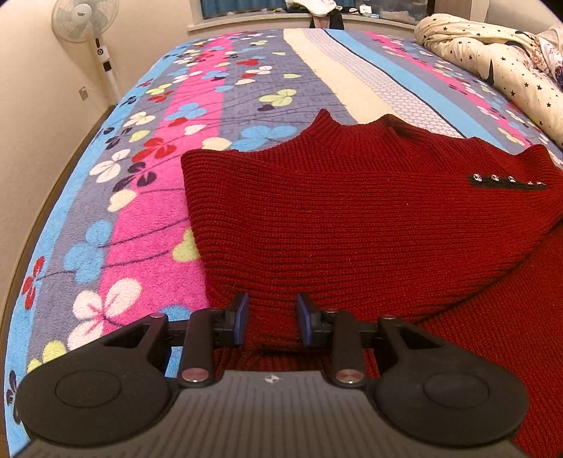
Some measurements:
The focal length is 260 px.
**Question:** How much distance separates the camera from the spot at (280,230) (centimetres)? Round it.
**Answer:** Close to 20 cm.

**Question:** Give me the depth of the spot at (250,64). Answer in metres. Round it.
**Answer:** Maybe 0.58 m.

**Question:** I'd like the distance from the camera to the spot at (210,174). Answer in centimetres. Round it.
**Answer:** 21 cm, roughly.

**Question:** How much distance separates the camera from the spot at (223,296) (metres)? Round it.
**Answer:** The depth is 0.16 m.

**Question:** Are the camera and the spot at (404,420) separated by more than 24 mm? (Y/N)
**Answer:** Y

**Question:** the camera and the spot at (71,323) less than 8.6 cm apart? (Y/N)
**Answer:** N

